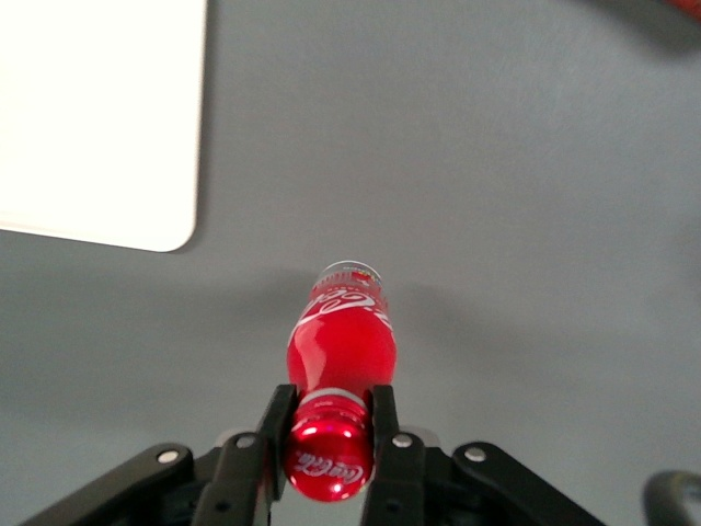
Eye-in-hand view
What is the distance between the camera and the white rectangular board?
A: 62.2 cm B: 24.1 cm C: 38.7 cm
C

